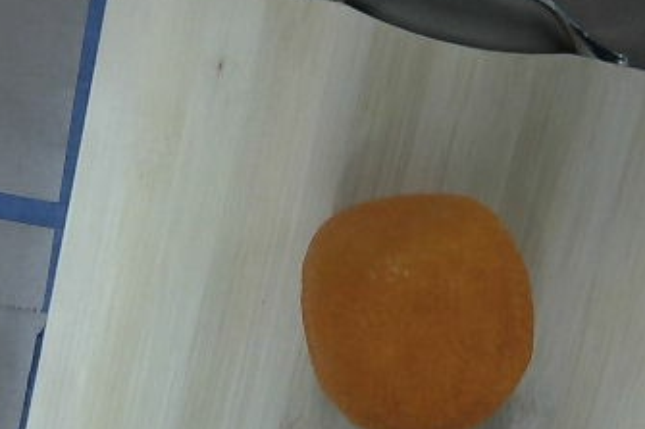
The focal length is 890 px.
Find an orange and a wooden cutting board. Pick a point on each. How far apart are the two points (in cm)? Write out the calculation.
Orange: at (416, 306), depth ≈ 23.4 cm
Wooden cutting board: at (255, 108), depth ≈ 28.4 cm
Offset across the image ≈ 7.2 cm
Depth offset = 28.4 - 23.4 = 5.0 cm
Straight-line distance = sqrt(offset across the image^2 + depth offset^2) = sqrt(7.2^2 + 5.0^2) = 8.8 cm
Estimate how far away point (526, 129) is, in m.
0.284
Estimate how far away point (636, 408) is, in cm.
29.9
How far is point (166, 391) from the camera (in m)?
0.300
